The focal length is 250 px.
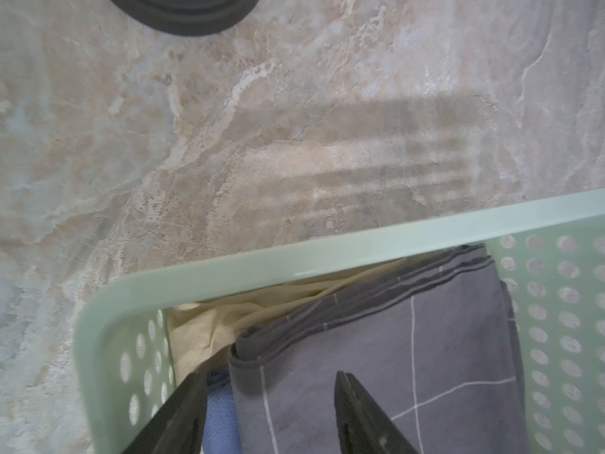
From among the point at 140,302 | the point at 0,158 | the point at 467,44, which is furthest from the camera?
the point at 467,44

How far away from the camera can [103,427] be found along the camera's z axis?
0.069 metres

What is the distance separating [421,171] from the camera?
0.641 feet

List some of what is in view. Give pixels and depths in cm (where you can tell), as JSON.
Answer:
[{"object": "blue cloth", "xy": [222, 412], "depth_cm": 11.7}, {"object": "cream cloth", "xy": [233, 314]}]

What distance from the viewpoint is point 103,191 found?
12.9 cm

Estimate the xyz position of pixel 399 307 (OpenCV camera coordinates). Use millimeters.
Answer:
(49, 39, 137)

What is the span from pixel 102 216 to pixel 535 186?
318mm

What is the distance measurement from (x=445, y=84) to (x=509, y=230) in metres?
0.142

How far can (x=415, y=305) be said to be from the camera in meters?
0.140

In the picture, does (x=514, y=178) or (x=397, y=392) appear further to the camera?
(x=514, y=178)

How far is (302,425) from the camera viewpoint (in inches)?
4.72

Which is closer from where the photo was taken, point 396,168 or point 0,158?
point 0,158

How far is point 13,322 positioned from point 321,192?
18.6 cm

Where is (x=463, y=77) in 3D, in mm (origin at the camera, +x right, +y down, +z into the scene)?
(118, -104, 204)

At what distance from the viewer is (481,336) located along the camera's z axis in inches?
6.32

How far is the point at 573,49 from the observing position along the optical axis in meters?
0.238

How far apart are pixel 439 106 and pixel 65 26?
23.6 cm

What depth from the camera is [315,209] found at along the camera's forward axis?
17.0 cm
